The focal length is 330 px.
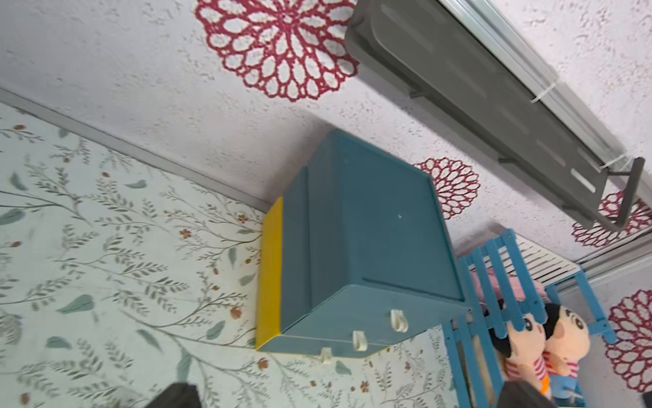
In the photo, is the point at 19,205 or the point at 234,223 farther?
the point at 234,223

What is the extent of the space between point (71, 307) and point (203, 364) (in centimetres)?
15.0

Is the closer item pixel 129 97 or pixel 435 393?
pixel 129 97

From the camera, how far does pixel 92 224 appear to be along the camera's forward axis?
0.44 metres

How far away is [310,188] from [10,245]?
320 mm

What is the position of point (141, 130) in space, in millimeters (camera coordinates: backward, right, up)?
(-526, -268, 102)

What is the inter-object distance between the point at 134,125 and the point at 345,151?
32.3 cm

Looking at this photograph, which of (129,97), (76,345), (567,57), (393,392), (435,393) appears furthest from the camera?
(435,393)

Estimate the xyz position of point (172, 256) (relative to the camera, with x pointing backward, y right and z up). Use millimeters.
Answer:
(-468, -202, -66)

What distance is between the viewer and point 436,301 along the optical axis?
367mm

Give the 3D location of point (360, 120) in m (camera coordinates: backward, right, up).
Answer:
(-0.502, 0.053, 0.118)

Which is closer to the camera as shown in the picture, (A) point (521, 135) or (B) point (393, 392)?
(A) point (521, 135)

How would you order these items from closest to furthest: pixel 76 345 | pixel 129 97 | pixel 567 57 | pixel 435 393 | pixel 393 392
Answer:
1. pixel 76 345
2. pixel 567 57
3. pixel 129 97
4. pixel 393 392
5. pixel 435 393

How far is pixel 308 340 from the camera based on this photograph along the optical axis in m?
0.43

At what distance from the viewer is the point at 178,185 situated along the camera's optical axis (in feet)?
1.73

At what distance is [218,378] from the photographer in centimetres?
42.1

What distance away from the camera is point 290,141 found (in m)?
0.54

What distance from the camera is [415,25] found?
331 mm

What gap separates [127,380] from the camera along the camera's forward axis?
0.38 metres

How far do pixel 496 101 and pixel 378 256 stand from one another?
221mm

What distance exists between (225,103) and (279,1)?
0.16 metres

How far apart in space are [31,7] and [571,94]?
64.4 centimetres

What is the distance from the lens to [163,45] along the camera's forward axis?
1.420 feet
